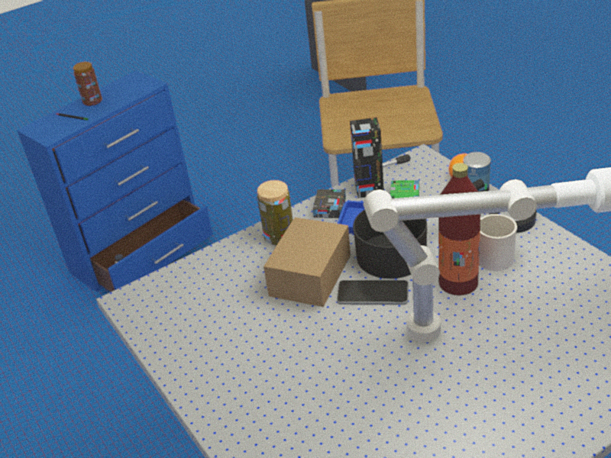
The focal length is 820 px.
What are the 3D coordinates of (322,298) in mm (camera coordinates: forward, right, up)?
(1799, 38, -152)

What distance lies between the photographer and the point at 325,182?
3616 millimetres

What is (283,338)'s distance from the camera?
1.75 meters

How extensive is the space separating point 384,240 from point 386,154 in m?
1.82

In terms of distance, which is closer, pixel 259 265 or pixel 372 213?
pixel 372 213

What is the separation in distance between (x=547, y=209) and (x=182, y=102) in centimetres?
202.3

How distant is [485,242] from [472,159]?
0.895ft

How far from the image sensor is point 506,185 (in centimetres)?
156.4

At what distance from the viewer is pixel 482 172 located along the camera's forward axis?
6.519ft

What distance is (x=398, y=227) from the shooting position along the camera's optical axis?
1.52 meters

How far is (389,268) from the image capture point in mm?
1846

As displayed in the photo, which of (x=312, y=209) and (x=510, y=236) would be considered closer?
(x=510, y=236)

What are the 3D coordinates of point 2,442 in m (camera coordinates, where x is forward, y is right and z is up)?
(2.640, -0.978, -0.690)

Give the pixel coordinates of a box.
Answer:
[328,203]

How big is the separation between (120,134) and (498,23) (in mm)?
2635

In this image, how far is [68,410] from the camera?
271.9 cm

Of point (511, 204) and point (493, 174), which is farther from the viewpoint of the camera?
point (493, 174)

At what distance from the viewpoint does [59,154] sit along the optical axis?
281.4cm
